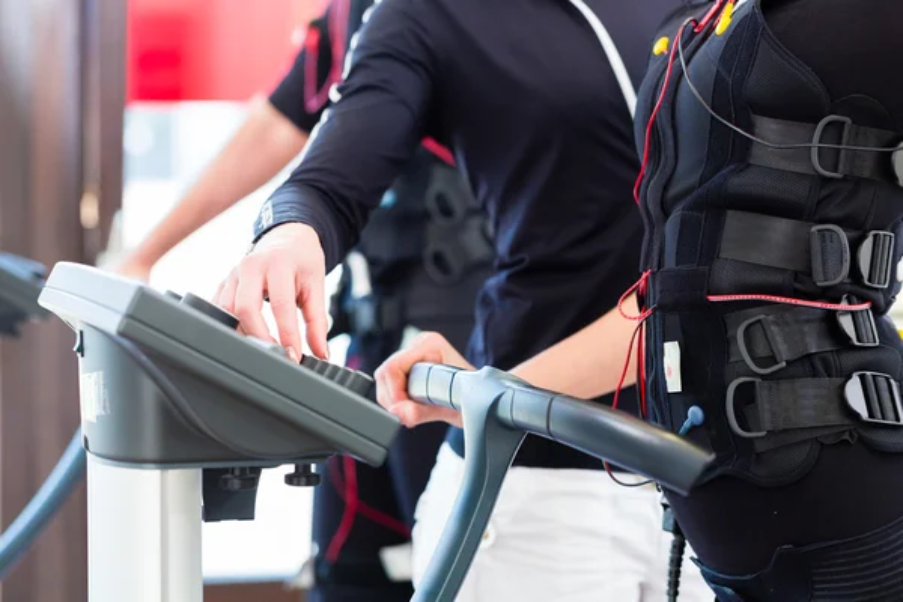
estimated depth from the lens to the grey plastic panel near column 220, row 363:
153cm
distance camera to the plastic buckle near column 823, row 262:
186cm
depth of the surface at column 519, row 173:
252cm
